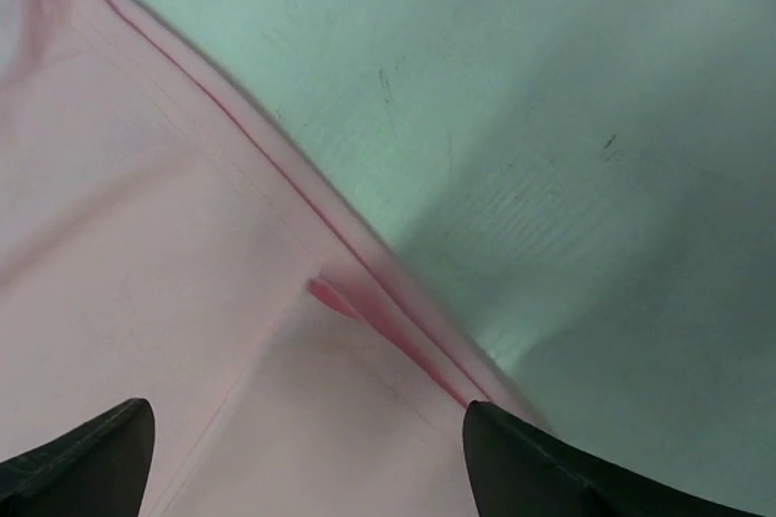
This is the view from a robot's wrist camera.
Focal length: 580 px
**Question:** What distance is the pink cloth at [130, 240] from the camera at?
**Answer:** Around 22.2 centimeters

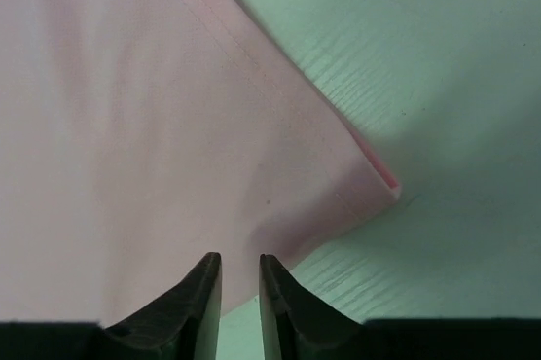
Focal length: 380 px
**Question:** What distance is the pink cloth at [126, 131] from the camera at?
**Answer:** Around 18.2 centimeters

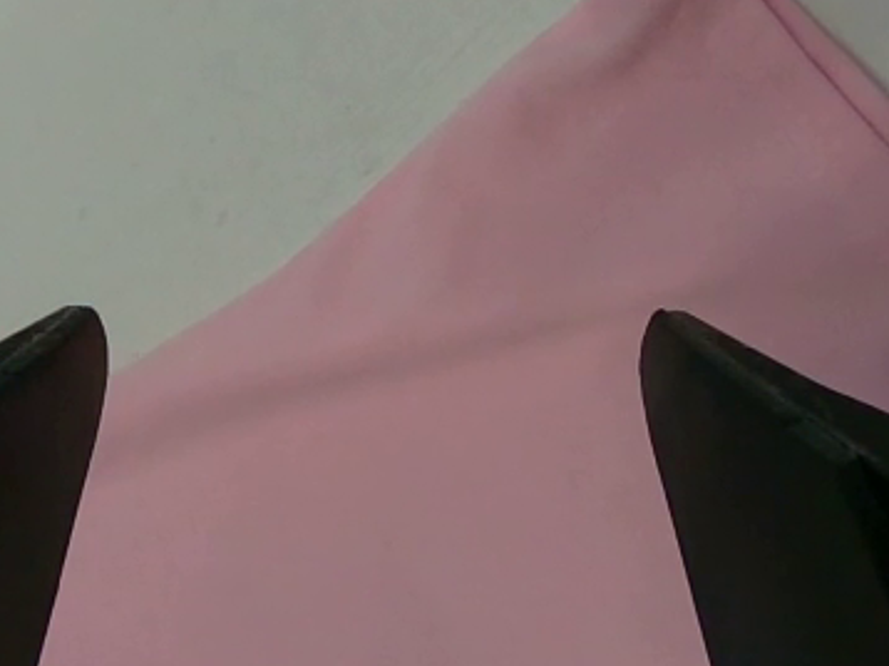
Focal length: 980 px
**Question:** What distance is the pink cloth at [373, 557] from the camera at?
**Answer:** Around 29.4 centimeters

